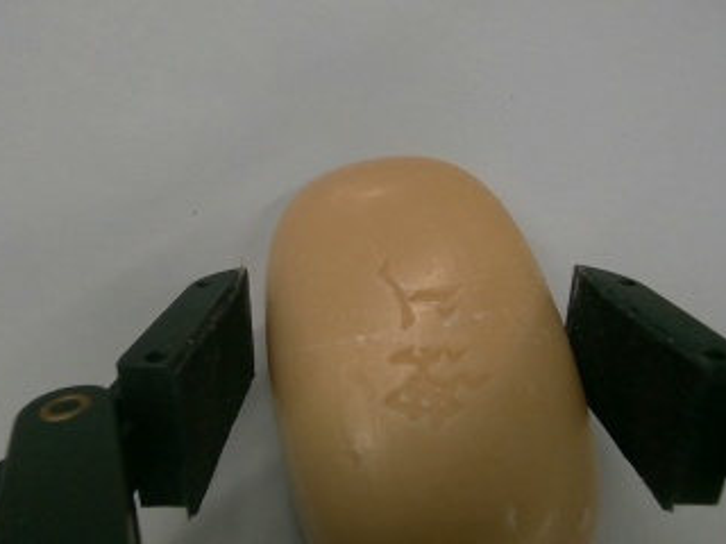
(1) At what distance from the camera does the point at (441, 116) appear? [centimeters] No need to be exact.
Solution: 14 cm from the camera.
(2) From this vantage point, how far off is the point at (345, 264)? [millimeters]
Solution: Estimated at 84 mm.
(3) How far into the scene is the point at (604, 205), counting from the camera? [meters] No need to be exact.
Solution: Around 0.13 m.
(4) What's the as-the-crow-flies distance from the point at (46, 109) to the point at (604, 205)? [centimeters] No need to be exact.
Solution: Around 16 cm, point to point.
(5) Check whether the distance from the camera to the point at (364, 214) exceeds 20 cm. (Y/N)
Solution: N
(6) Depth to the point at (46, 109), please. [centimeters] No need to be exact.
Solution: Somewhere near 14 cm.
